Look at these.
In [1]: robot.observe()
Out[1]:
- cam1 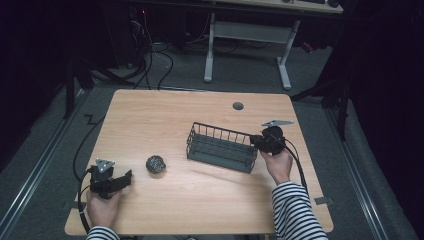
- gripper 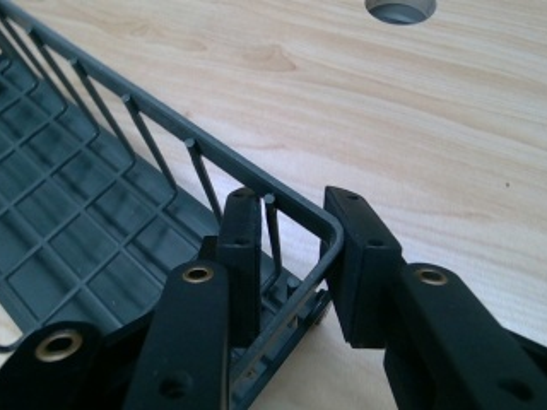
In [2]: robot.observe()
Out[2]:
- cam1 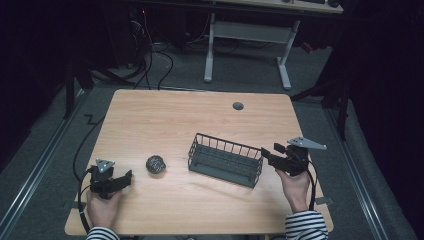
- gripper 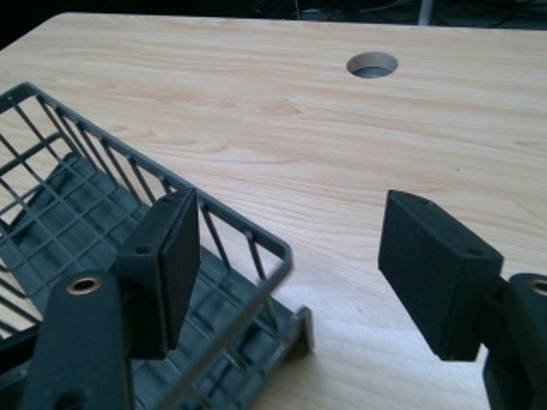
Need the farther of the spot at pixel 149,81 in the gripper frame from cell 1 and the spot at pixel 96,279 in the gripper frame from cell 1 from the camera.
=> spot at pixel 149,81 in the gripper frame from cell 1
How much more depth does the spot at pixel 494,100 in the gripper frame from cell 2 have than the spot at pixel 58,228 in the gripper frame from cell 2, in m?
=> 0.045
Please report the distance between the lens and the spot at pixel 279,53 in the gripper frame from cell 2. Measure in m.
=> 0.417
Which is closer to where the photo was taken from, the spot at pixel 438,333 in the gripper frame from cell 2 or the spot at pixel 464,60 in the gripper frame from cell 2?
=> spot at pixel 438,333 in the gripper frame from cell 2
